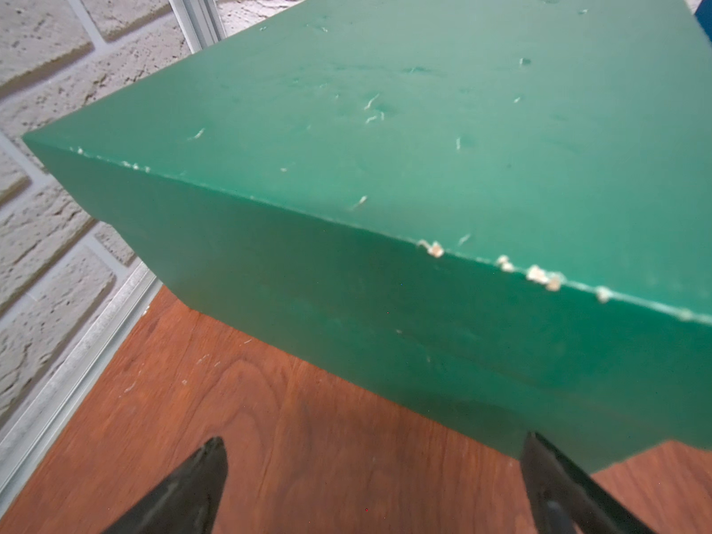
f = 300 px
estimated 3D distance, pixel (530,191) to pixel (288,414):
15.7 cm
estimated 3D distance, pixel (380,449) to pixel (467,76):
16.1 cm
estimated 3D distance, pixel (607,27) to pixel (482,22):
5.3 cm
